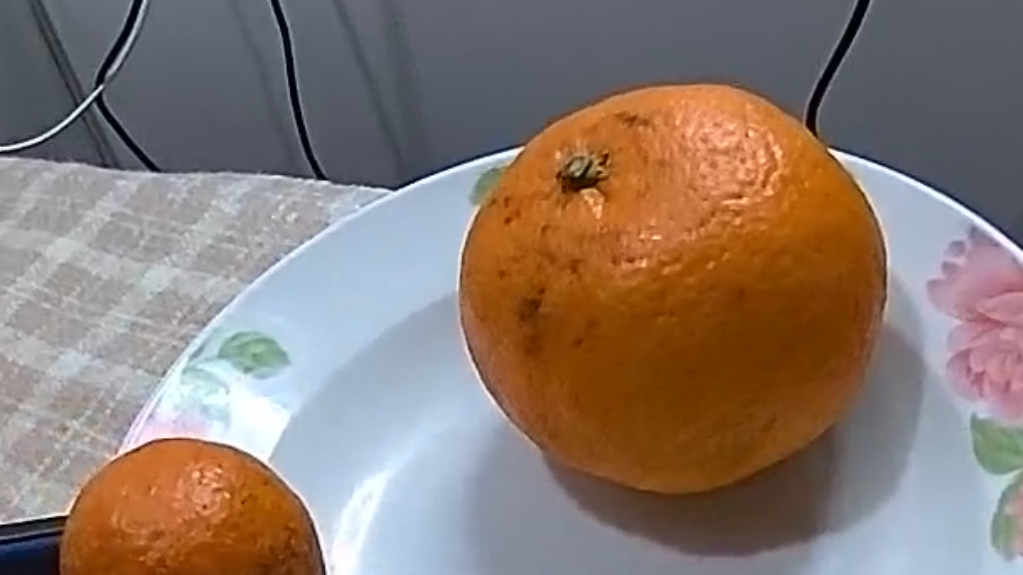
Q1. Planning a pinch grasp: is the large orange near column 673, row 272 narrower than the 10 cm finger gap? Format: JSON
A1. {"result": true}

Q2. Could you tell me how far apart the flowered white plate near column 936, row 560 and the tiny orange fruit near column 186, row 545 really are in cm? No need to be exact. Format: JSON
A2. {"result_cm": 11}

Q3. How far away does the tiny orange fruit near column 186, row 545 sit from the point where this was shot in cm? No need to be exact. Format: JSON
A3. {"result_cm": 13}

